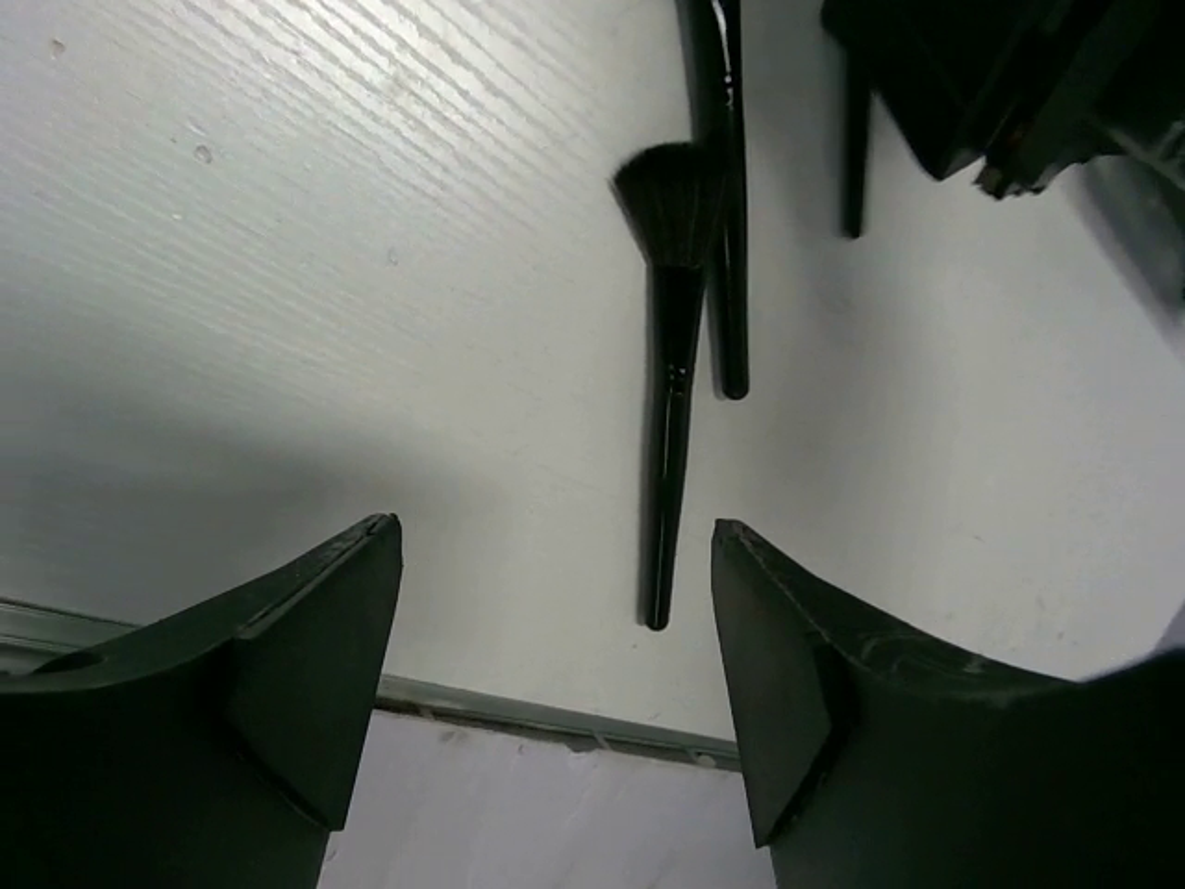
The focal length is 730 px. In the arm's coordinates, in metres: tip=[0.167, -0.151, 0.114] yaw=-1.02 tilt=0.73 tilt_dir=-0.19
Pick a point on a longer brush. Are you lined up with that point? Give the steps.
Longer brush: at (667, 371)
Going straight down, the gripper lands at: (400, 407)
Error right in the picture ≈ 0.096 m
Error up in the picture ≈ 0.001 m
Picture right, in the arm's axes = (cos(yaw), sin(yaw)) = (cos(-1.02), sin(-1.02)) = (0.523, -0.852)
Picture up, in the arm's axes = (-sin(yaw), cos(yaw)) = (0.852, 0.523)
Move = error right × picture right + error up × picture up = 0.096 × (0.523, -0.852) + 0.001 × (0.852, 0.523) = (0.051, -0.081) m
Goal = tip + move = (0.167, -0.151) + (0.051, -0.081) = (0.218, -0.232) m
Length of the move = √(0.051² + (-0.081)²) = 0.096 m
Lined up (within 0.02 m)? 0.096 ≥ 0.02, so no
